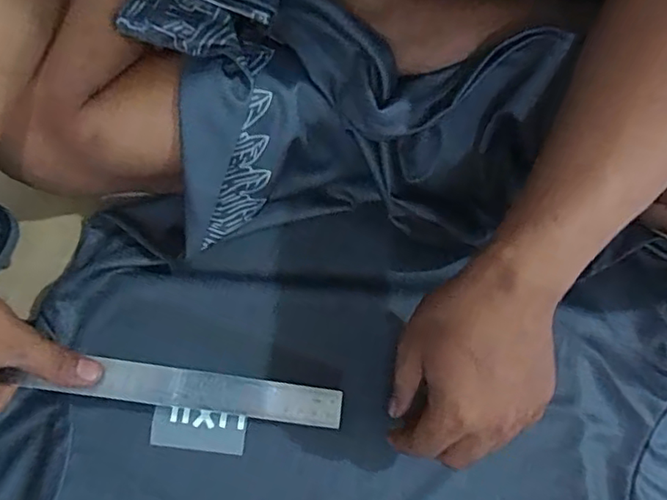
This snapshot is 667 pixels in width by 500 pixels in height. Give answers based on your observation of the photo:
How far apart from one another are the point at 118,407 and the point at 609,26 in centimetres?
40.8

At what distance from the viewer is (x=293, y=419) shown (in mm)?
400

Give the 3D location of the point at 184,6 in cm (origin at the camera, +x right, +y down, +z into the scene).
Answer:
(-10.3, -16.8, 38.6)

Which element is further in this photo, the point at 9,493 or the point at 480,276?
the point at 9,493

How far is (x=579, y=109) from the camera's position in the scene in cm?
32.6

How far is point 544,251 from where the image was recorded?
12.64 inches

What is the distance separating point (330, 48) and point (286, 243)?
161mm

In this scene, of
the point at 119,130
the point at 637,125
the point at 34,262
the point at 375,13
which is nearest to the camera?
the point at 637,125

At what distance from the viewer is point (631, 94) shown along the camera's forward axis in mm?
308

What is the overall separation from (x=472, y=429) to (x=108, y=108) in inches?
12.19

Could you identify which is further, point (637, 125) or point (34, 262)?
point (34, 262)

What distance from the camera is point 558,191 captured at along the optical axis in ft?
1.056

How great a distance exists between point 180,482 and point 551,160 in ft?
1.074

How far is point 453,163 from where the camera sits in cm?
43.8

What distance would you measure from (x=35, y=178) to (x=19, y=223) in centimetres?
7.5

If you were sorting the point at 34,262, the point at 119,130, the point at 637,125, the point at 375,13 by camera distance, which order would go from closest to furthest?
the point at 637,125 < the point at 119,130 < the point at 375,13 < the point at 34,262

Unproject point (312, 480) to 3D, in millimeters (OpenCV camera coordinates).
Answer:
(-15, 165, 406)

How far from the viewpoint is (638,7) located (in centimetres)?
31.4

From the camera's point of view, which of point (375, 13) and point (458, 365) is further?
point (375, 13)

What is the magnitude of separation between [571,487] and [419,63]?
0.318m

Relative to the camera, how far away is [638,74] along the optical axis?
30.6 centimetres

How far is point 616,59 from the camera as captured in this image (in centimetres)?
31.6

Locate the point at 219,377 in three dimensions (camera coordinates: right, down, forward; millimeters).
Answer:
(-81, 91, 400)
